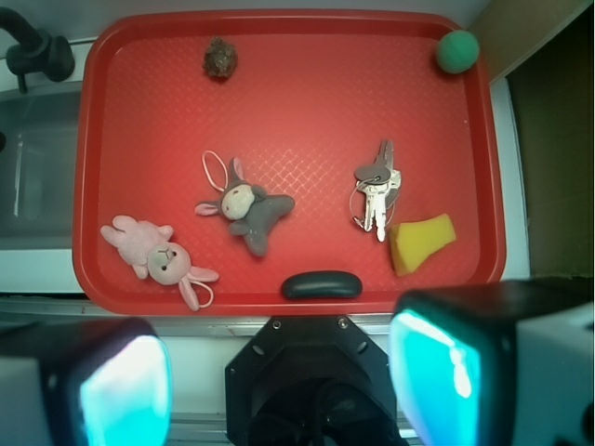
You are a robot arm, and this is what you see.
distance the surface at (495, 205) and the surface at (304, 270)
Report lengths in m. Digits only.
0.190
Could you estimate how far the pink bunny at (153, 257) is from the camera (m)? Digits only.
0.254
